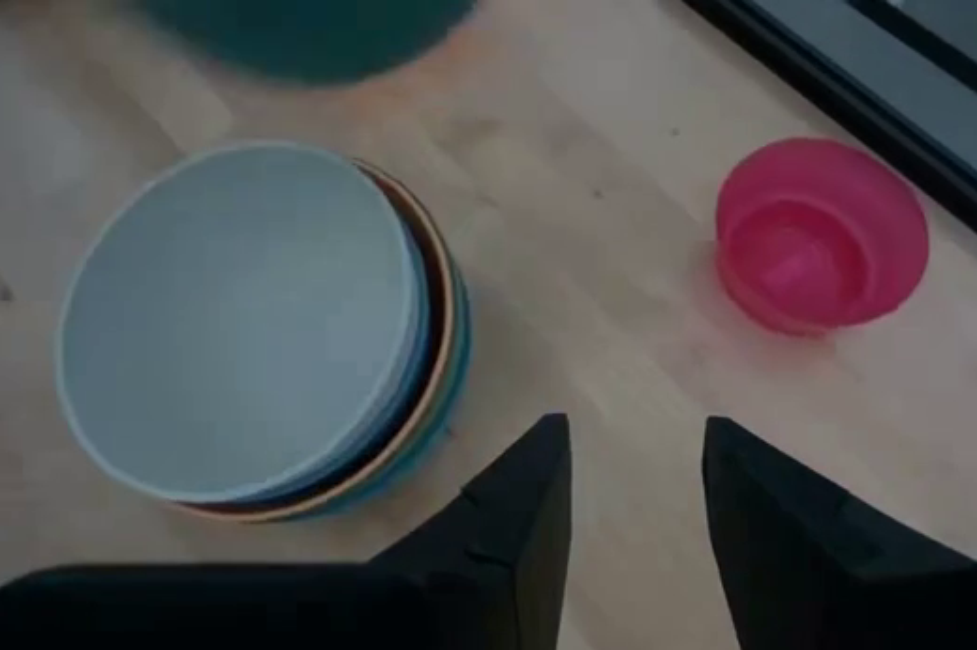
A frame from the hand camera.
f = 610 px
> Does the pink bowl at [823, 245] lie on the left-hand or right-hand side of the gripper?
right
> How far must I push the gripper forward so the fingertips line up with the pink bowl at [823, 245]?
~0.284 m
